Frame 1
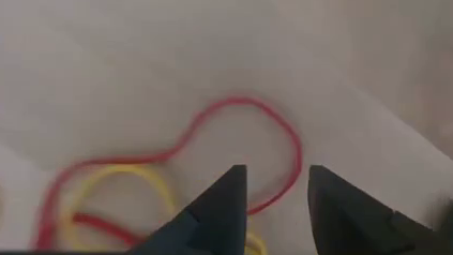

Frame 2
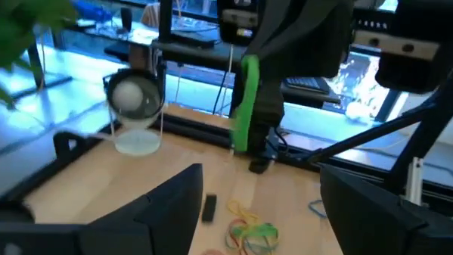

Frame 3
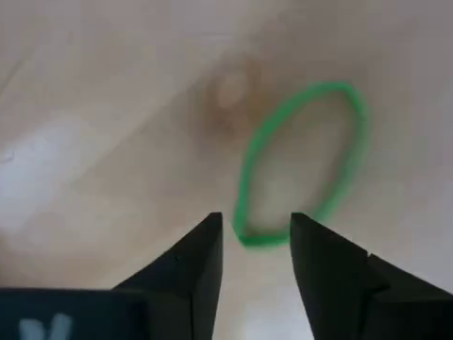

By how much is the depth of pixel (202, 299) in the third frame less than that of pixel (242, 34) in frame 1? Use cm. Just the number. 5.1
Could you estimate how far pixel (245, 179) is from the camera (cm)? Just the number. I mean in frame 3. 12.6
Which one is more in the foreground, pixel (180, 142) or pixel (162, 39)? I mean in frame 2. pixel (180, 142)
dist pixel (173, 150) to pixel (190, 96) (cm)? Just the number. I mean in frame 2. 230.8
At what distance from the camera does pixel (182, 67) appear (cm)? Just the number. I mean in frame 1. 12.0
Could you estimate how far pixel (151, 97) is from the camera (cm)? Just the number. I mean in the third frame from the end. 12.2
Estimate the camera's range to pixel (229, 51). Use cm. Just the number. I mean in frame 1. 11.9
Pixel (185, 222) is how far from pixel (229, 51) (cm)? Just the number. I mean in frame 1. 6.9
